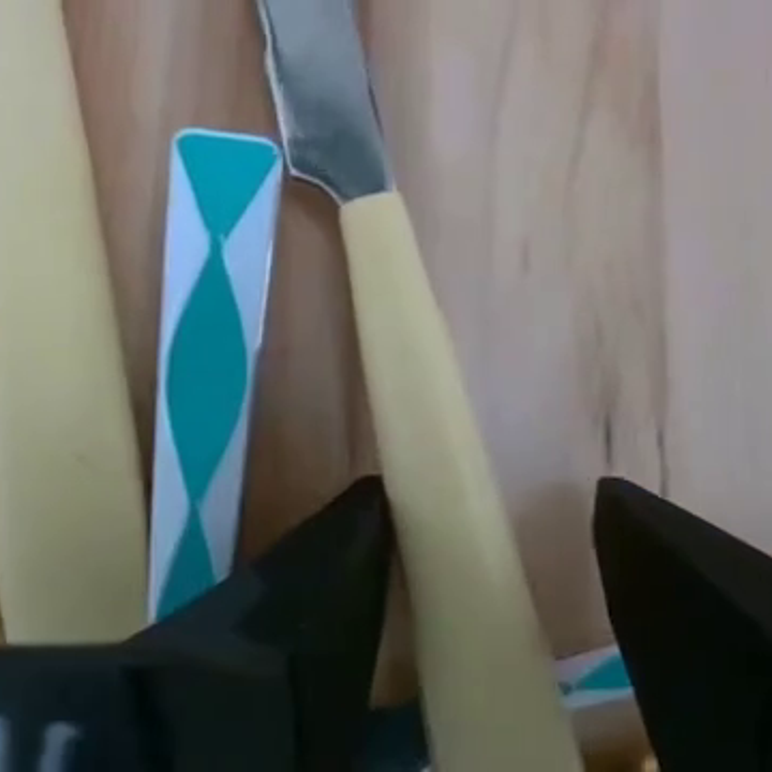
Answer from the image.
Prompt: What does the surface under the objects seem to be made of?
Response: It seems to be made of wood, with visible grain.

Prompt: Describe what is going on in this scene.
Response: A dark gripper is reaching toward utensils lying on a wooden surface, with its two fingers on either side of a pale yellow handle attached to a metal blade. Nearby are another pale yellow object and white pieces with a teal pattern.

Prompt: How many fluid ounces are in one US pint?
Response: There are 16 US fluid ounces in one US pint.

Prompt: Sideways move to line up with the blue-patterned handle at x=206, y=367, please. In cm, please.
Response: Left: 4.1 centimetres.

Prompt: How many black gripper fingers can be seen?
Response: Two black gripper fingers can be seen.

